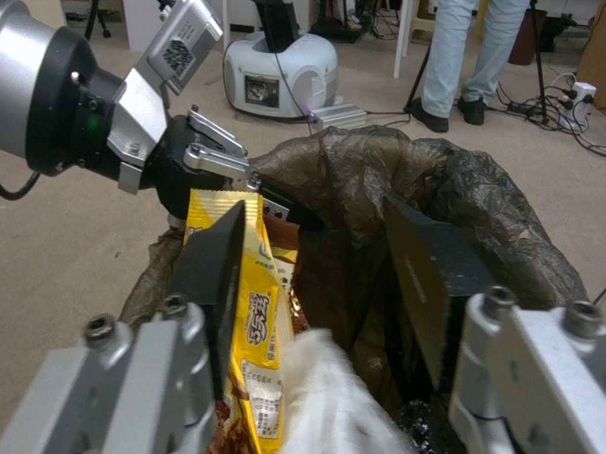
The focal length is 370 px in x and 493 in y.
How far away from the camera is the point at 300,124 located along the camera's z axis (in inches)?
62.70

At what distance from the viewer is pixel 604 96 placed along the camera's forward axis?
1833 mm

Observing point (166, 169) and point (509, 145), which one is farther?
point (509, 145)

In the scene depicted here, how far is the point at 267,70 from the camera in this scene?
4.976 ft

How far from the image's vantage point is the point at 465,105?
173.0 cm

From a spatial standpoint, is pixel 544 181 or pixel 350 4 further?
pixel 350 4

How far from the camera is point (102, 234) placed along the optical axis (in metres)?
0.971

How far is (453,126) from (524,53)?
3.643ft

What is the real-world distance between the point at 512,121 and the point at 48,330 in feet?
6.090

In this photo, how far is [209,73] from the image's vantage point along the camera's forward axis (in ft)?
6.620

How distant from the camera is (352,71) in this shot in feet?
7.087

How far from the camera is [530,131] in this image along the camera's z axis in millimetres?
1647

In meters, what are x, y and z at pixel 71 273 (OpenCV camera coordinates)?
(-0.565, 0.086, 0.864)

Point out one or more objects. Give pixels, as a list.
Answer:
- shiny yellow foil wrapper [255,326]

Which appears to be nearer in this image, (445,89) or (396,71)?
(445,89)

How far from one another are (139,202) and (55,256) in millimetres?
248

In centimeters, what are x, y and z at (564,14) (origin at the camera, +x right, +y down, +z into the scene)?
(175.7, -107.4, 250.7)

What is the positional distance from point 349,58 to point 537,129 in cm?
111.3
